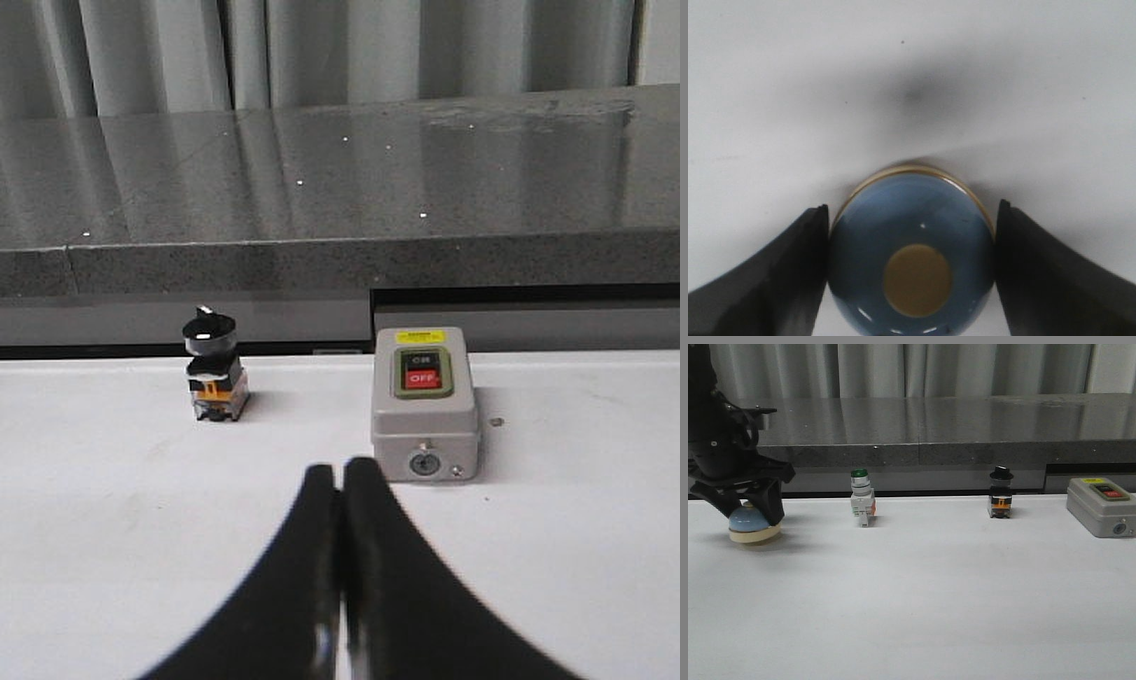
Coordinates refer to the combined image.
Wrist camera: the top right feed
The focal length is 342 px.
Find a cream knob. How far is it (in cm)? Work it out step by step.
Location: (917, 279)
Opposite edges: (829, 250), (993, 250)
Size in pixels = 993 − 829 = 164 px
True size ≈ 5.3 cm
Depth = focal length × true size ÷ size in pixels = 342 × 5.3 ÷ 164 = 11.1 cm
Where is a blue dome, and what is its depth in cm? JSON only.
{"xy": [913, 232], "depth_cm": 10.2}
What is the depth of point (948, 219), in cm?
10.5
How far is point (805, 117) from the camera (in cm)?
15.2
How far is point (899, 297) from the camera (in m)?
0.10
